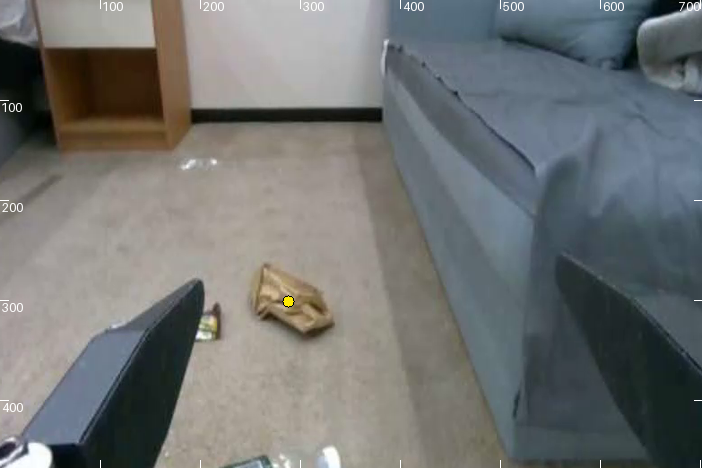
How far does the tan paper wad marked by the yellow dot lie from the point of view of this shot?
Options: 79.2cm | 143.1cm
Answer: 79.2cm
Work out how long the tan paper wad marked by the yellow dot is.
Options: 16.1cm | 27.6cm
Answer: 16.1cm
